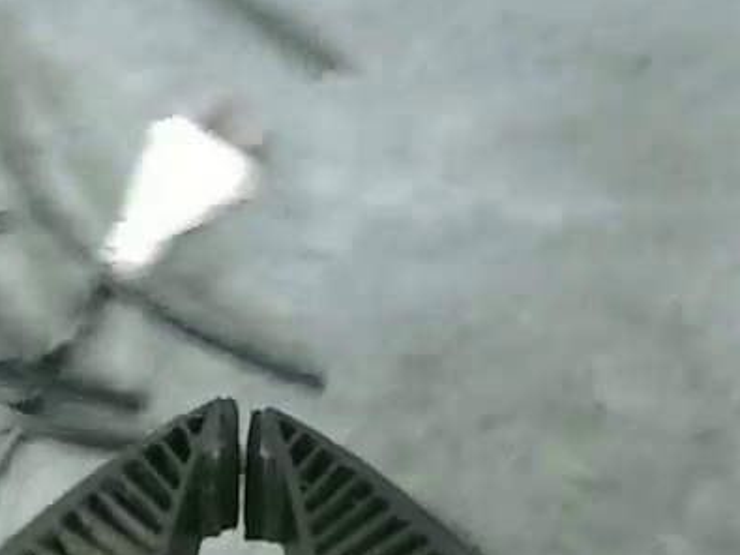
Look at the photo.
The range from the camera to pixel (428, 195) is 20.7 centimeters.
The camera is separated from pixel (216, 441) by 11.7 centimeters.
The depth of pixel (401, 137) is 21.0 centimeters.
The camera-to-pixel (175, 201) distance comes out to 19.8 centimeters.
